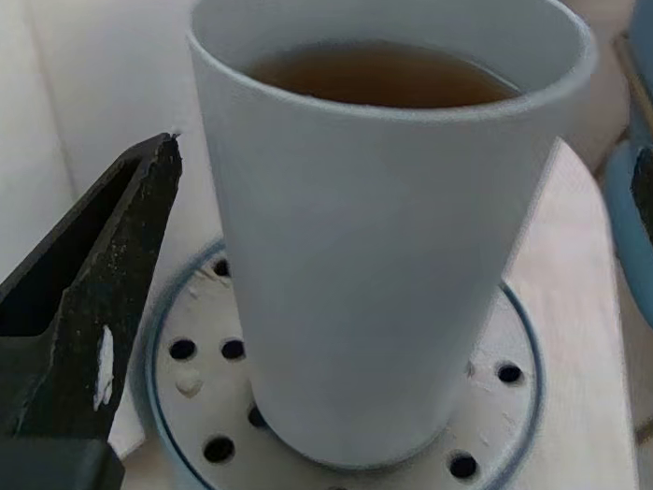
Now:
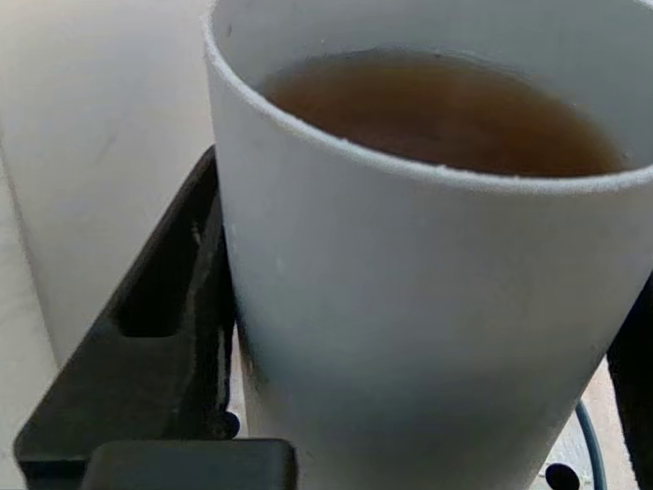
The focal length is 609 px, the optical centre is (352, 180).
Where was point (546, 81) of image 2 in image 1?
[476, 52]
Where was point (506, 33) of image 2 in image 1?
[444, 15]
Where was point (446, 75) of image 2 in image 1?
[400, 50]
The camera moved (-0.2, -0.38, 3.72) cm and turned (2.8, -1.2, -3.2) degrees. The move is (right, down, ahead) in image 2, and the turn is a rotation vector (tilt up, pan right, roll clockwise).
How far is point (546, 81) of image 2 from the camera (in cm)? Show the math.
Match in image 1: (476, 52)
Lens distortion: small
Without the rotation = (476, 52) rotated by (-2.8, 1.2, 3.2) degrees = (494, 90)
Disparity in x = 494 - 546 = -52 px
Pixels from centre = 494 - 352 = 142 px
Depth = (focal length · move right - pixels from centre · move ahead) / disparity = (609 · (-0.2) - 142 · 3.72) / (-52) = (-121.8 - 528.24) / (-52) = -650.04 / (-52) = 12.5 cm
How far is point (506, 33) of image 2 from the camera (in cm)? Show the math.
Match in image 1: (444, 15)
Lens distortion: small
Without the rotation = (444, 15) rotated by (-2.8, 1.2, 3.2) degrees = (464, 52)
Disparity in x = 464 - 506 = -42 px
Pixels from centre = 464 - 352 = 112 px
Depth = (focal length · move right - pixels from centre · move ahead) / disparity = (609 · (-0.2) - 112 · 3.72) / (-42) = (-121.8 - 416.64) / (-42) = -538.44 / (-42) = 12.8 cm
